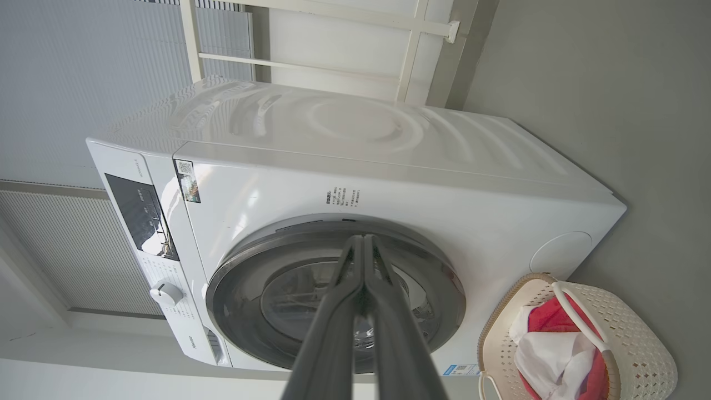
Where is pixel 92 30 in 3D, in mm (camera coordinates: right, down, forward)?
(-1036, -767, 1023)

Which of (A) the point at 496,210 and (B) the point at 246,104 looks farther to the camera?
(B) the point at 246,104

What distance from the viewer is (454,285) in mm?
469

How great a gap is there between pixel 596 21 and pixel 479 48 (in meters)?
0.497

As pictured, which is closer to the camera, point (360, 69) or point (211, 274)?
point (211, 274)

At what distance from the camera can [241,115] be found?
0.526 m

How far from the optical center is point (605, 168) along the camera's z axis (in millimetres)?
502

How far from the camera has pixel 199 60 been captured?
988 millimetres

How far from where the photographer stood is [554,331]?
46.1 centimetres

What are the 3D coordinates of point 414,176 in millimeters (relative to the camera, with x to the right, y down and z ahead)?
(92, -69, 407)

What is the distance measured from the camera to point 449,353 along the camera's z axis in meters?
0.688

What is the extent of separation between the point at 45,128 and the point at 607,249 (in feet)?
6.861

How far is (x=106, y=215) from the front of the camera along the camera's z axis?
1.491 meters

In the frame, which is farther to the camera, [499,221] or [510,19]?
[510,19]

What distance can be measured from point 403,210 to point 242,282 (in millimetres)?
298

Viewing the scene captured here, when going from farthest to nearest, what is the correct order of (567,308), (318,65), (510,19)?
1. (318,65)
2. (510,19)
3. (567,308)

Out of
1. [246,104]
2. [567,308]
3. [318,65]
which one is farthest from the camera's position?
[318,65]

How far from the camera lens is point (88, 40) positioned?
103.9 centimetres

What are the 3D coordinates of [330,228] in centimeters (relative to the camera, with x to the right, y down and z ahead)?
(-3.3, 0.8, 40.0)

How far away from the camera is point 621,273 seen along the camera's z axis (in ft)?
1.498

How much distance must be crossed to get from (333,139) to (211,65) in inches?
39.66

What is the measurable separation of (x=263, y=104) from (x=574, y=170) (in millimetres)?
642

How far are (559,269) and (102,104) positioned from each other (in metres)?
1.782
